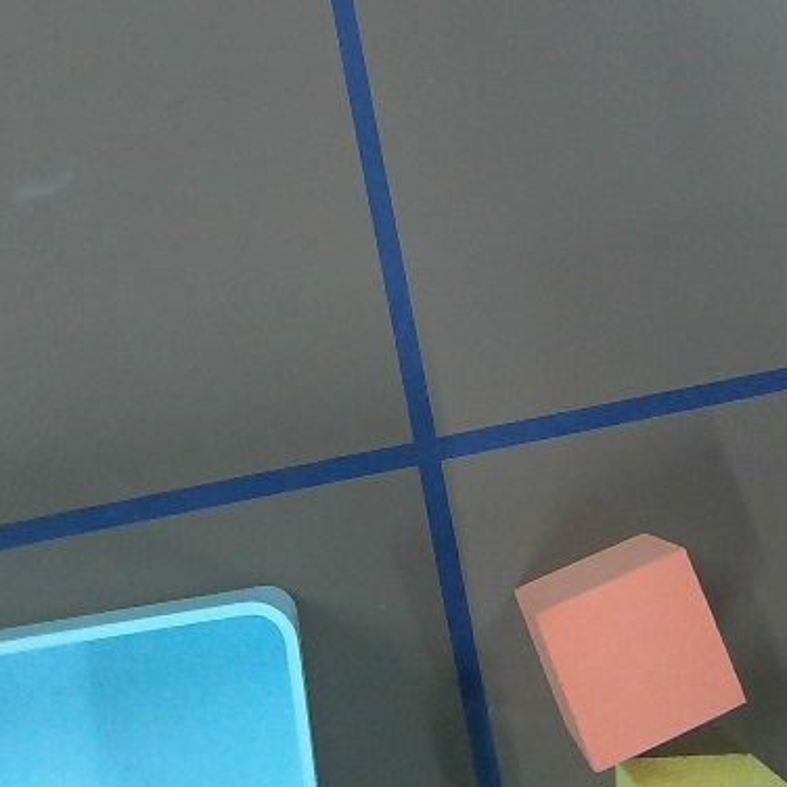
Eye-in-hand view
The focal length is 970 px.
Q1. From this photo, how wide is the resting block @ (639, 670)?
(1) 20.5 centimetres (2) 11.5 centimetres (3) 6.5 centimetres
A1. 3

